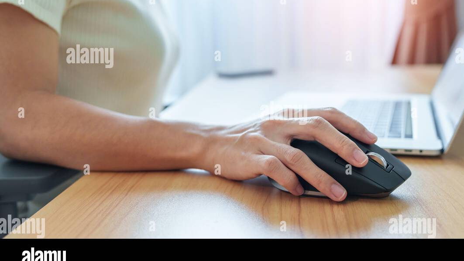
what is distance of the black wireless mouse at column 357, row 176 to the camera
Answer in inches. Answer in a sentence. From where the picture was taken, the black wireless mouse at column 357, row 176 is about 23.0 inches away.
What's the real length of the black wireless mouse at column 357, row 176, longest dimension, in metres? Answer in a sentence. From one end to the other, the black wireless mouse at column 357, row 176 is roughly 0.118 metres.
